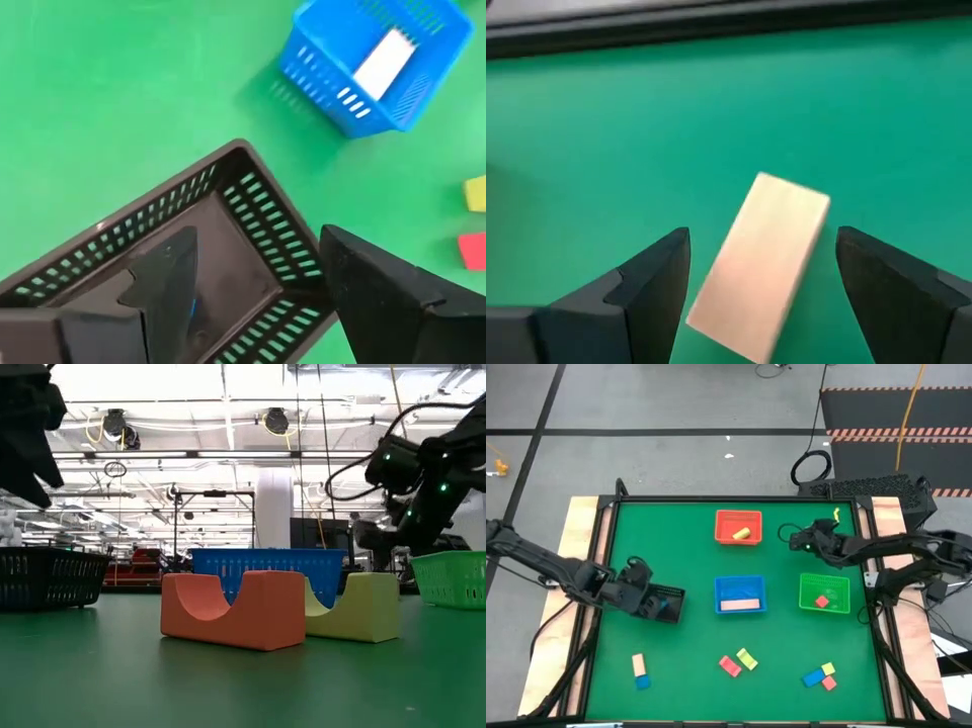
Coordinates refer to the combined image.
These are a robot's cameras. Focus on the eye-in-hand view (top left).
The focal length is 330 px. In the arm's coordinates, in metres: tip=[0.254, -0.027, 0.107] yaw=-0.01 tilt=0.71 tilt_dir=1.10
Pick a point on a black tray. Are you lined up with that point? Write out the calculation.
Black tray: at (236, 216)
Where the gripper would land if lowered vertically: (181, 259)
Error right in the picture ≈ 0.036 m
Error up in the picture ≈ 0.028 m
Picture right, in the arm's axes = (cos(yaw), sin(yaw)) = (cos(-0.01), sin(-0.01)) = (1.000, -0.010)
Picture up, in the arm's axes = (-sin(yaw), cos(yaw)) = (0.010, 1.000)
Move = error right * picture right + error up * picture up = 0.036 * (1.000, -0.010) + 0.028 * (0.010, 1.000) = (0.036, 0.028) m
Goal = tip + move = (0.254, -0.027) + (0.036, 0.028) = (0.290, 0.001) m
Length of the move = sqrt(0.036^2 + 0.028^2) = 0.046 m
Lined up (within 0.02 m)? 0.046 >= 0.02, so no
